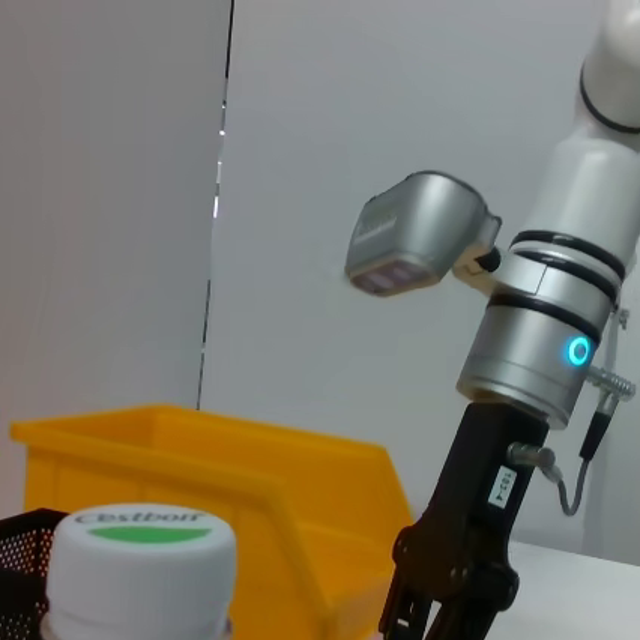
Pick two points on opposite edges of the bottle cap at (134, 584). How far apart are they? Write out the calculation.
Real size: about 3.1 cm
Opposite edges: (48, 577), (232, 592)
Size in the image = sqrt((232 - 48)^2 + (592 - 577)^2) = 185 px
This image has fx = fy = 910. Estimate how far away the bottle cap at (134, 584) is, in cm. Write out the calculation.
Distance from the camera = focal length * real size / size in the image = 910 * 3.1 / 185 = 15.2 cm
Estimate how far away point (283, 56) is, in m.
0.897
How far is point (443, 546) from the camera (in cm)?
41.2
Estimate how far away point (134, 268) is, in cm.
80.4
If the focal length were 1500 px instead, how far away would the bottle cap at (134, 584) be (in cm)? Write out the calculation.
Distance from the camera = focal length * real size / size in the image = 1500 * 3.1 / 185 = 25.1 cm
